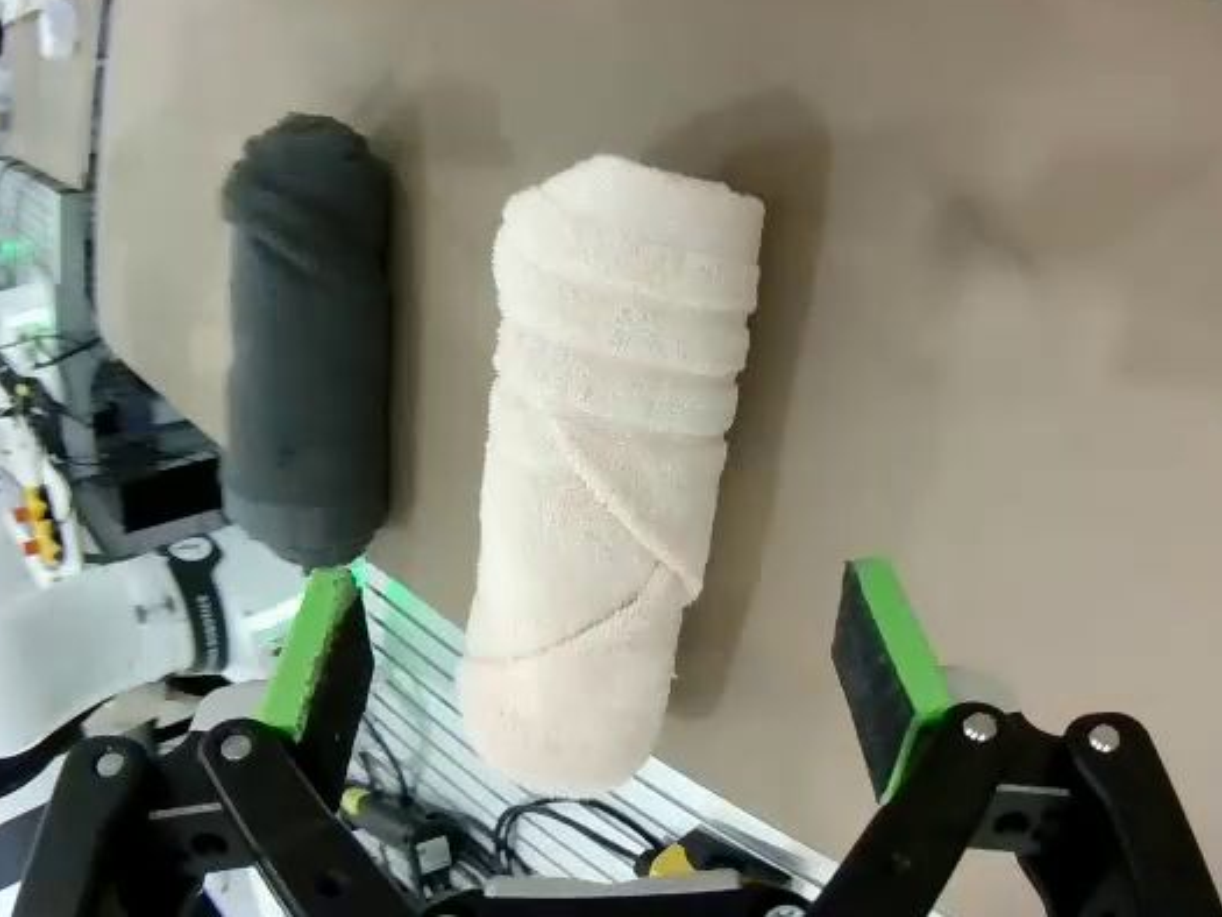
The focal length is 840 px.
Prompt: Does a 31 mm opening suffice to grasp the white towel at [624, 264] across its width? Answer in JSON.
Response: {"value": false}

